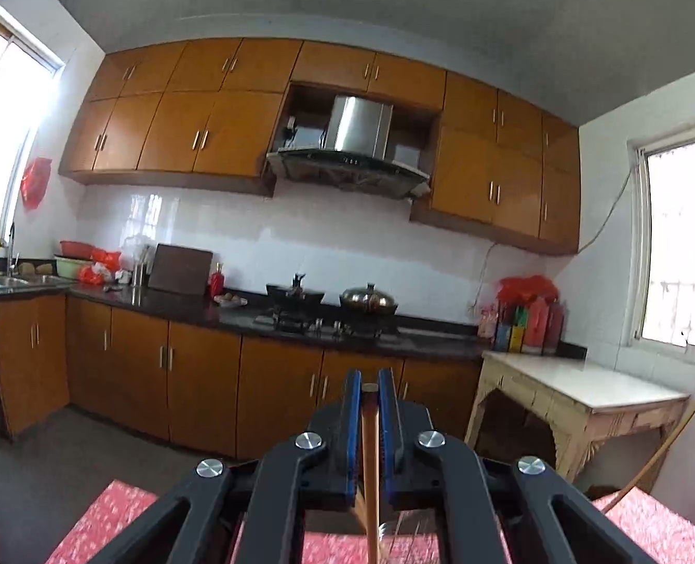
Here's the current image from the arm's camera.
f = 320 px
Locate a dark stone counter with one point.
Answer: (186, 305)
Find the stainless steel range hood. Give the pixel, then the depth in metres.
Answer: (357, 137), 1.59 m
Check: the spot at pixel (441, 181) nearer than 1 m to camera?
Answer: No.
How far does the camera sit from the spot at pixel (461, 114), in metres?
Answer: Approx. 1.58 m.
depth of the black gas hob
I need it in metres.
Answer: Approx. 1.56 m.
